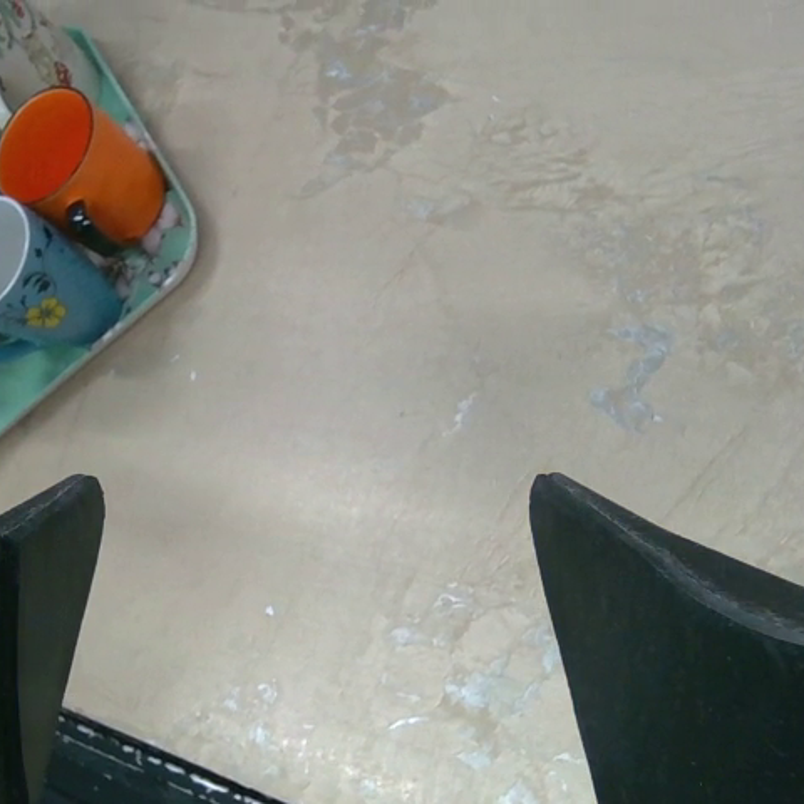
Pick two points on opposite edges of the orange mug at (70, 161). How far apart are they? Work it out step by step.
Physical span ≈ 11.5 cm
Opposite edges: (10, 122), (156, 217)
Apparent span = √((156 - 10)² + (217 - 122)²) = 174 px
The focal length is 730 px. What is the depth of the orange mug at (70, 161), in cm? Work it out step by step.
Distance = focal length · physical span / apparent span = 730 · 11.5 / 174 = 48.2 cm
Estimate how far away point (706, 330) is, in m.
0.367
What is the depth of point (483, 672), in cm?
37.2
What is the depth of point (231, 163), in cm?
52.5
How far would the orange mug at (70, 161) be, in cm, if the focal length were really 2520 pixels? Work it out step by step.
Distance = focal length · physical span / apparent span = 2520 · 11.5 / 174 = 166.6 cm
